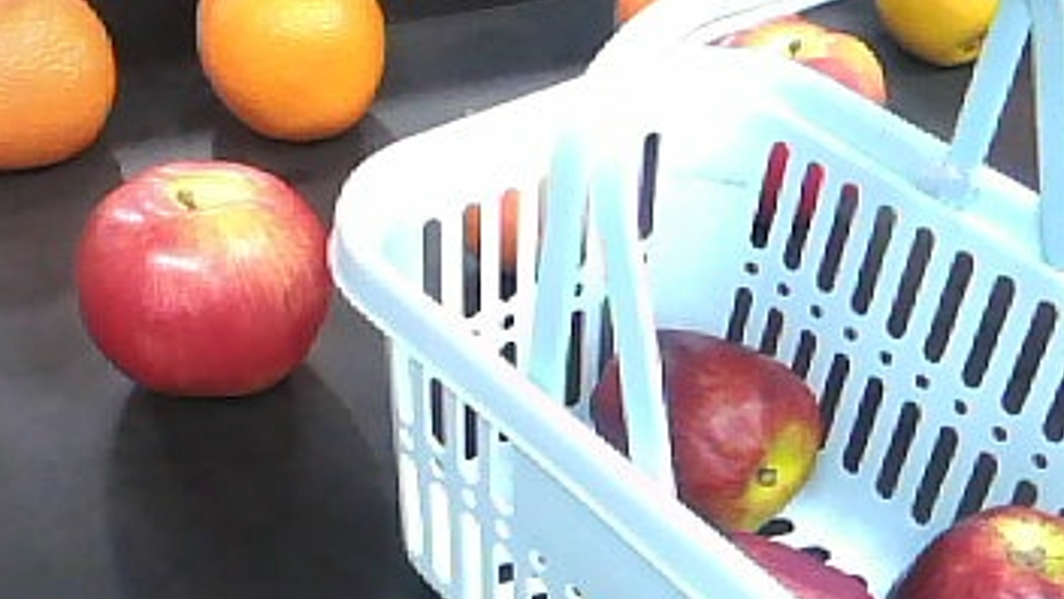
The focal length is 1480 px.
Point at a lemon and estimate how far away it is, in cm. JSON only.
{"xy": [938, 10], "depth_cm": 82.5}
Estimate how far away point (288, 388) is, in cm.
60.1
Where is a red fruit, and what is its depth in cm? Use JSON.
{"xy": [745, 415], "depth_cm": 51.5}
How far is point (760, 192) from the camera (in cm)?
59.9
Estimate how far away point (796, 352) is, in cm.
56.2
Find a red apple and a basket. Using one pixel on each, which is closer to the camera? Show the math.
Red apple: at (201, 258), depth ≈ 54.3 cm
Basket: at (999, 355), depth ≈ 48.9 cm
Comparison: 48.9 < 54.3
Closer to the camera: basket
